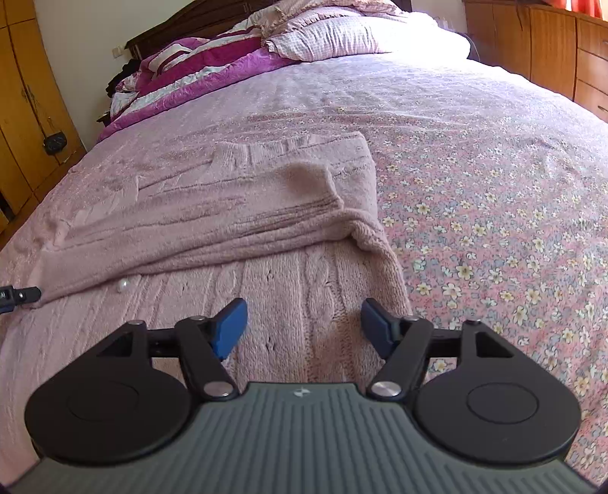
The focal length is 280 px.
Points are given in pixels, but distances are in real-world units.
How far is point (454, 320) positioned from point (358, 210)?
0.322 feet

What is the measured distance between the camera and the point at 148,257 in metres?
0.215

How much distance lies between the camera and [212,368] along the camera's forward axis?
6.3 centimetres

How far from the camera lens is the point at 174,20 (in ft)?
4.603

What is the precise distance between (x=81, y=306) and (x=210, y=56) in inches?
61.38

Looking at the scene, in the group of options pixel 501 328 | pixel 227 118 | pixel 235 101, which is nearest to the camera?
pixel 501 328

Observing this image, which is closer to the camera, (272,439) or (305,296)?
(272,439)

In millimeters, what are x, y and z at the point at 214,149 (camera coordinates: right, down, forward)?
(-134, -131, 399)

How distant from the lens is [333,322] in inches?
6.06

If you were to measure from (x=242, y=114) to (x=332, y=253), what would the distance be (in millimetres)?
476

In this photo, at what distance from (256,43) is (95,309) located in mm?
1534

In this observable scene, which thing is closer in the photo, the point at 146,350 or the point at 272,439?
the point at 272,439

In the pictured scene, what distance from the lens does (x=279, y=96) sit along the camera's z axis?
615 mm

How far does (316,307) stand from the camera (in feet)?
0.538

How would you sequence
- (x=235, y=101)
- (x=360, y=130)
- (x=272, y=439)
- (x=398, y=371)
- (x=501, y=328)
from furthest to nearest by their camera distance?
(x=235, y=101) → (x=360, y=130) → (x=501, y=328) → (x=398, y=371) → (x=272, y=439)

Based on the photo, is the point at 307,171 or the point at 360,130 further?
the point at 360,130

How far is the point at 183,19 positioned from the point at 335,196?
82.55 inches

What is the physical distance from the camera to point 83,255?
9.75 inches

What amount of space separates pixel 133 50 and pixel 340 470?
2.447 m

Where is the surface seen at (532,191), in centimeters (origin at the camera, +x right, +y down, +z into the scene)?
(21.3, -4.3, 19.9)

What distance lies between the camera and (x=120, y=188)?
40.8 centimetres

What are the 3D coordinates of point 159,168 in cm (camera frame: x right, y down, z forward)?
(-23.5, -11.1, 41.4)

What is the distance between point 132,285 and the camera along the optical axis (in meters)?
0.208
